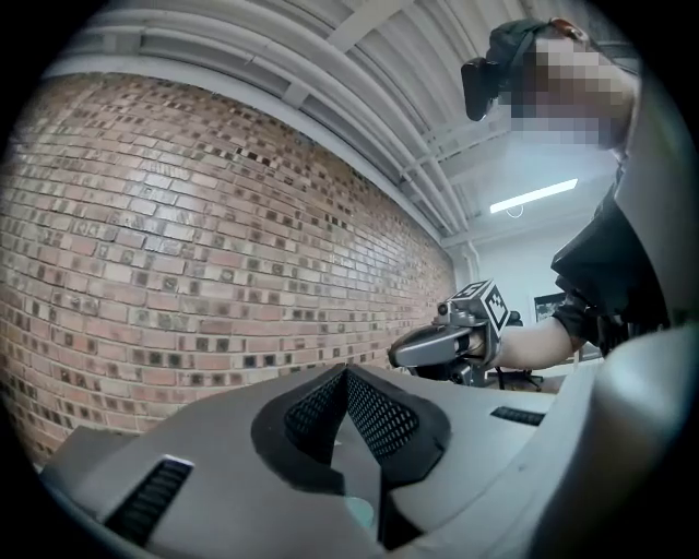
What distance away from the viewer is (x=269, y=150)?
692mm

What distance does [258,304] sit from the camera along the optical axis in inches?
22.58

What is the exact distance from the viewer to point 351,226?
1.024m

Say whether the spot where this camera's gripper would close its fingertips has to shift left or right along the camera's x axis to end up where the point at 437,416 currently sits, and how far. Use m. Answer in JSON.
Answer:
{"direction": "right", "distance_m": 0.021}

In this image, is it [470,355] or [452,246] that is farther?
[452,246]

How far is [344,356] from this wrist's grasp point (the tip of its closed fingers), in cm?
78.0

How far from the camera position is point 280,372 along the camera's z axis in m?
0.572

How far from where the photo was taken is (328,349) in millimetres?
747

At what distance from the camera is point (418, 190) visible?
155.0cm

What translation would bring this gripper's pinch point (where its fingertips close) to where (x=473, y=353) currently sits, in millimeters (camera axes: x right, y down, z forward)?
(158, 48, 69)

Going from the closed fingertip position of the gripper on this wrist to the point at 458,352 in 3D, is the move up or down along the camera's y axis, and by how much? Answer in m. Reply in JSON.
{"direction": "down", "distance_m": 0.028}

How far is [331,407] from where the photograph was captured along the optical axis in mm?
76

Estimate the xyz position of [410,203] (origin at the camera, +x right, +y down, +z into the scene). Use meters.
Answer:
(0.750, -0.919, 1.871)

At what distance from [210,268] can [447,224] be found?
108.08 inches

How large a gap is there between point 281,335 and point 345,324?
0.348 m

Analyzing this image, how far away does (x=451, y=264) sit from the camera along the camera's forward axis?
9.700ft

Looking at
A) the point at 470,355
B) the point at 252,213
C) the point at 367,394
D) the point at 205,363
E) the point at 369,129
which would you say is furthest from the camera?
the point at 369,129

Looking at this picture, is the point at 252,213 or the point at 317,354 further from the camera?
the point at 317,354

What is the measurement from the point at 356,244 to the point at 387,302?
0.466 metres

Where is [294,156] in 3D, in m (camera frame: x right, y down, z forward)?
(-0.317, -0.700, 0.799)

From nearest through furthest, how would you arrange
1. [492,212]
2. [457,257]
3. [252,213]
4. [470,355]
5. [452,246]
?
1. [470,355]
2. [252,213]
3. [492,212]
4. [452,246]
5. [457,257]

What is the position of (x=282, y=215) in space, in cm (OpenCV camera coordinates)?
(-30.9, -28.7, 70.3)

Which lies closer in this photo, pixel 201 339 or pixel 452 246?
pixel 201 339

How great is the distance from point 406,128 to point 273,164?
3.323 feet

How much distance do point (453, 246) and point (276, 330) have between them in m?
2.965

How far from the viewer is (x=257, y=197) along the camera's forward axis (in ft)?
2.062

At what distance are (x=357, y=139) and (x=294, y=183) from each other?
1209 millimetres
